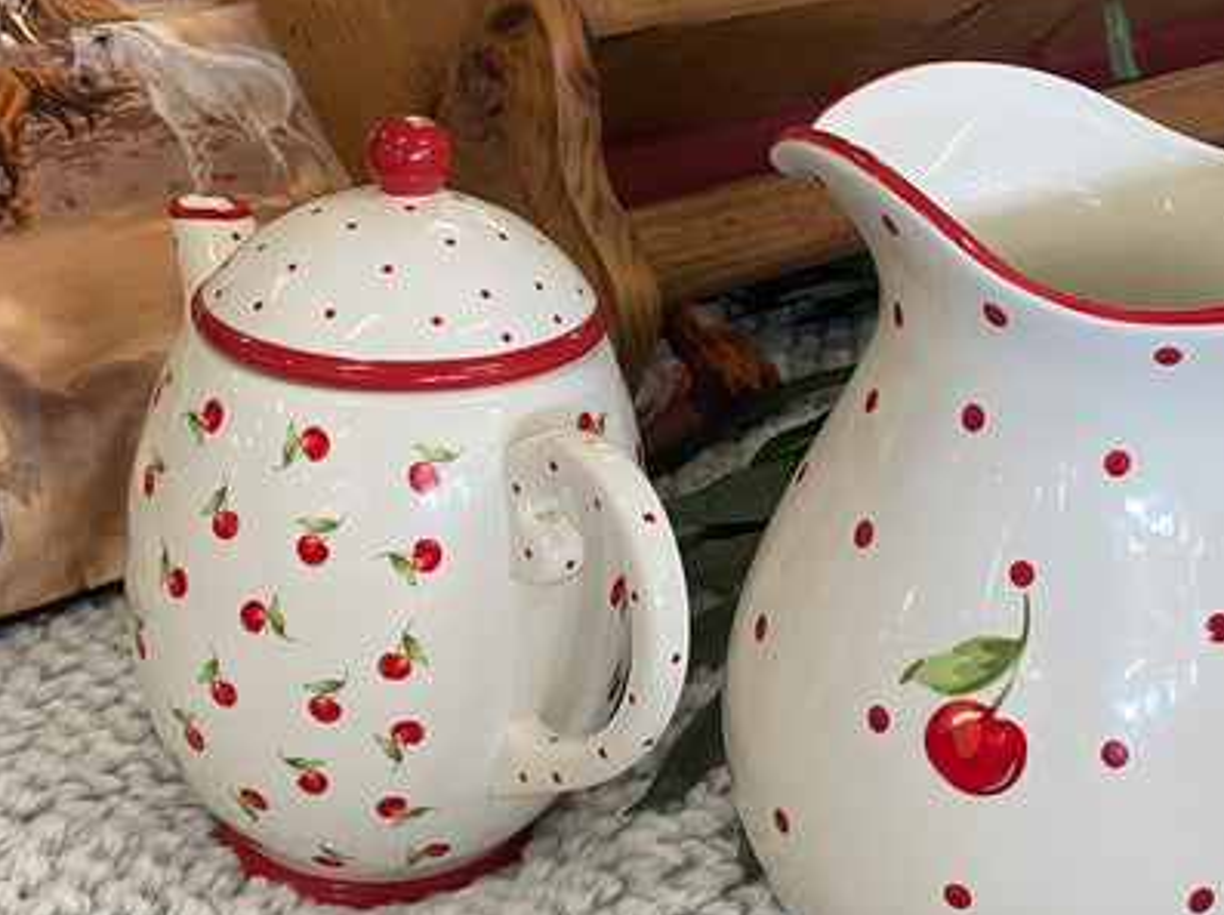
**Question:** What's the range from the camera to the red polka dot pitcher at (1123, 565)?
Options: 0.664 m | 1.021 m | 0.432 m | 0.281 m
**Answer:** 0.664 m

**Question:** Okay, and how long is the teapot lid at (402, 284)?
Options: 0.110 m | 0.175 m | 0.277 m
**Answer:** 0.110 m

